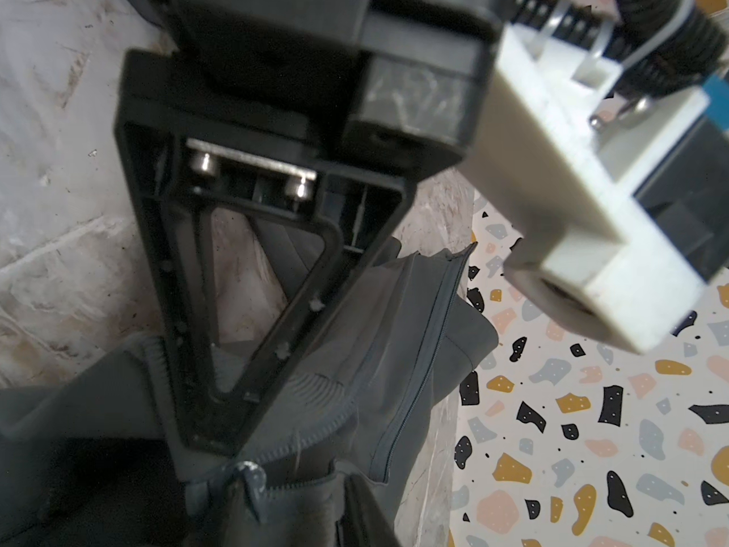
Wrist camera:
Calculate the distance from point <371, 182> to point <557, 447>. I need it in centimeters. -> 67.4 centimeters
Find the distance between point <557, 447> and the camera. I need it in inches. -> 24.9 inches
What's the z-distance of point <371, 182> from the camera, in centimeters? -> 7.8 centimeters
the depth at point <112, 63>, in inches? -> 8.1 inches
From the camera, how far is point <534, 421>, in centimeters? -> 65.7 centimeters
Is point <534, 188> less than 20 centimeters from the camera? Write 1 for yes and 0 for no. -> 1
